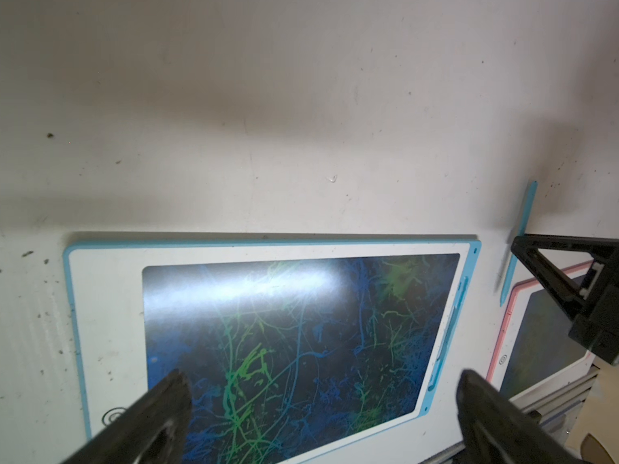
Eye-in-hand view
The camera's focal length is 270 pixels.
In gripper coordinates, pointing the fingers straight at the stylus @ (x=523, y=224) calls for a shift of 20.2 centimetres right and 3.1 centimetres down.
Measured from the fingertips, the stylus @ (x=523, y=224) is 27.6 centimetres away.
